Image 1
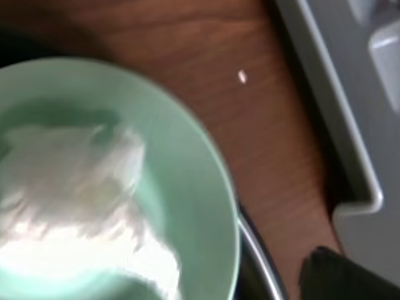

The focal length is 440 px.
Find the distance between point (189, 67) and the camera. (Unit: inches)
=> Somewhere near 8.4 inches.
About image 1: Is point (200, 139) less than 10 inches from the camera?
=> yes
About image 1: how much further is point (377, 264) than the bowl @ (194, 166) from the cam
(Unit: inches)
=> About 2.5 inches further away.
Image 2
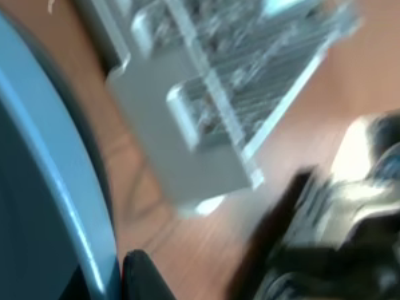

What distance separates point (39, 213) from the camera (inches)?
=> 3.9 inches or so.
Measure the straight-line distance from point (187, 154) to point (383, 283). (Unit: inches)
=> Roughly 9.7 inches.
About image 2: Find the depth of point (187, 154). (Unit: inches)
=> It's roughly 15.7 inches from the lens.
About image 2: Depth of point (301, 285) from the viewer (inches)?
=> Maybe 21.2 inches.
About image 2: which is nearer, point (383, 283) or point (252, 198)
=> It's point (383, 283).
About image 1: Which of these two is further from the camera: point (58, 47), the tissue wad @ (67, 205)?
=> Point (58, 47) sits farther back.
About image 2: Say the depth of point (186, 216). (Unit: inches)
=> I'd estimate 18.0 inches.
